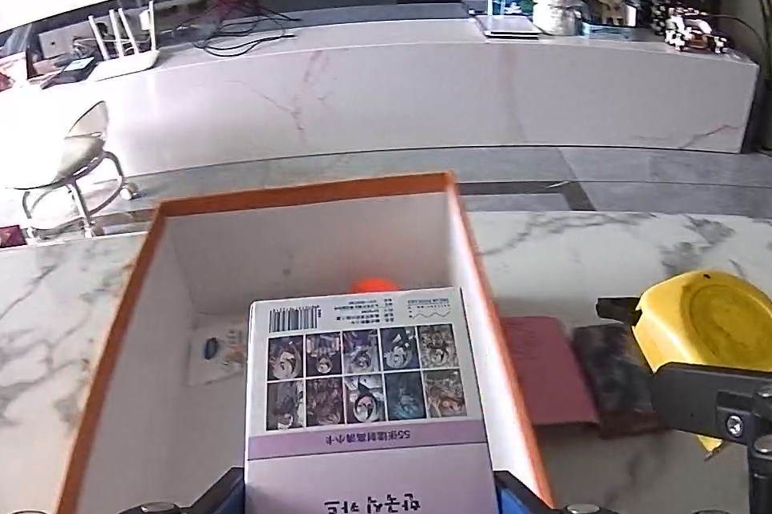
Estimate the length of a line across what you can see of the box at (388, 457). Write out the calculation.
Physical size ≈ 5.8 cm
Edges: (245, 469), (487, 450)
Apparent size = √((487 − 245)² + (469 − 450)²) = 243 px
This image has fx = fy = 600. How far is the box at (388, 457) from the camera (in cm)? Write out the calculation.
Depth = focal length × physical size ÷ apparent size = 600 × 5.8 ÷ 243 = 14.3 cm
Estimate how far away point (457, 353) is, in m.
0.154
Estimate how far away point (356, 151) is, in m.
1.570
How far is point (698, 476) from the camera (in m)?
0.350
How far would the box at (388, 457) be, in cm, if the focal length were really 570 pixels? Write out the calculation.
Depth = focal length × physical size ÷ apparent size = 570 × 5.8 ÷ 243 = 13.6 cm
